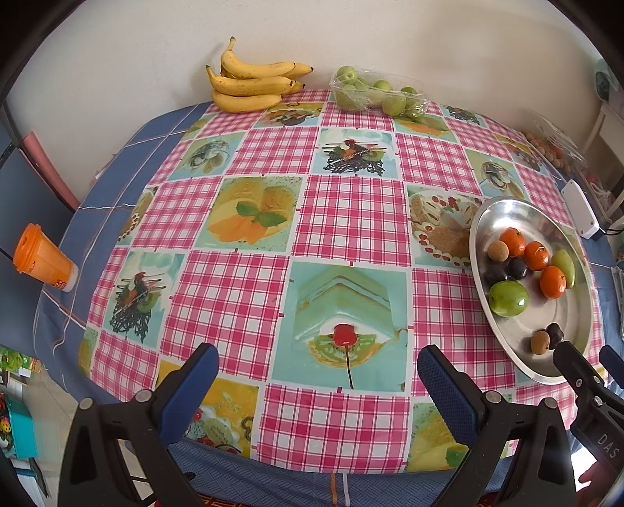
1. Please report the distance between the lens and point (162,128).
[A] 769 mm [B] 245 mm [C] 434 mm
C
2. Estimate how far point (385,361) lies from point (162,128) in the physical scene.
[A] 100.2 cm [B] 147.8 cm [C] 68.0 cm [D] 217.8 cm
C
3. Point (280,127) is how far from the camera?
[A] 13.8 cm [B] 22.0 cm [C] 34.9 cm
C
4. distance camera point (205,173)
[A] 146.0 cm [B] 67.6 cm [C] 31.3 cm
C
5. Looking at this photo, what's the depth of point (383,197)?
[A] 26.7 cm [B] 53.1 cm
A
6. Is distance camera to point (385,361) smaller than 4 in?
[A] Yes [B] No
B
